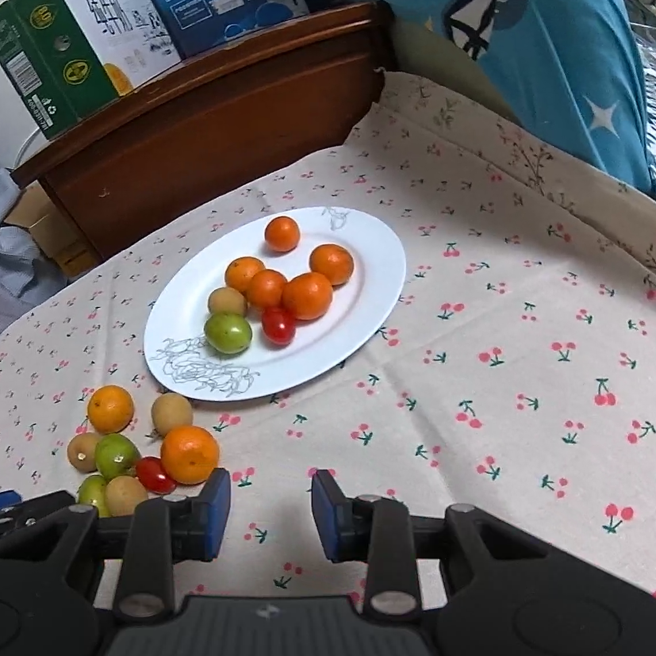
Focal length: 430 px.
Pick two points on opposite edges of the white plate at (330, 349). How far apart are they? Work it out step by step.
Physical span ≈ 20.1 cm
Opposite edges: (148, 367), (400, 241)
Apparent span = √((400 - 148)² + (367 - 241)²) = 282 px
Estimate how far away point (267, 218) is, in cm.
37.3
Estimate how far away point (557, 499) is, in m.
0.15
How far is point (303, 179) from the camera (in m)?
0.43
